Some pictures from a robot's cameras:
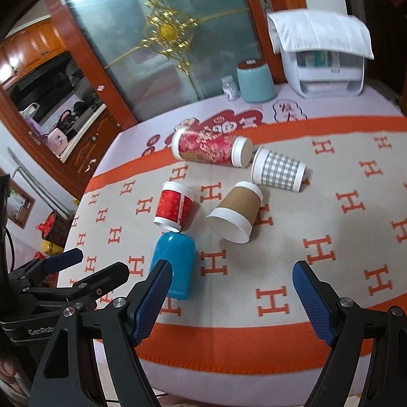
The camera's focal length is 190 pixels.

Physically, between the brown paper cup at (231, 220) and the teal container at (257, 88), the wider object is the teal container.
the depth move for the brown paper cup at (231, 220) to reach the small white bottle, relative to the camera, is farther
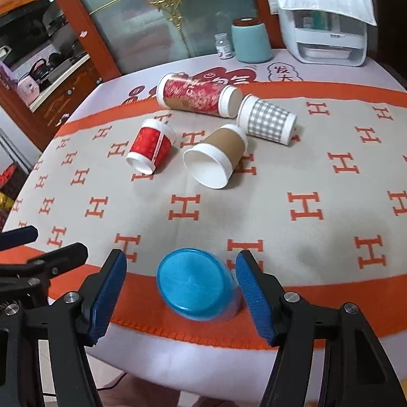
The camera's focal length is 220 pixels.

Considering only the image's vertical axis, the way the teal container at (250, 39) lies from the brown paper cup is up.
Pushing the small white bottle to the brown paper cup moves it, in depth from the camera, closer
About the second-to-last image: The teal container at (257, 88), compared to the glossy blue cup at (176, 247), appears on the right side in the image.
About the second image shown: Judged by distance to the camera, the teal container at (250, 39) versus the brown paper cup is farther.
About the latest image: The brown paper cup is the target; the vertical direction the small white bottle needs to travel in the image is down.
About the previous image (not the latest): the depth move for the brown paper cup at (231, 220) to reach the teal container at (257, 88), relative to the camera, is farther
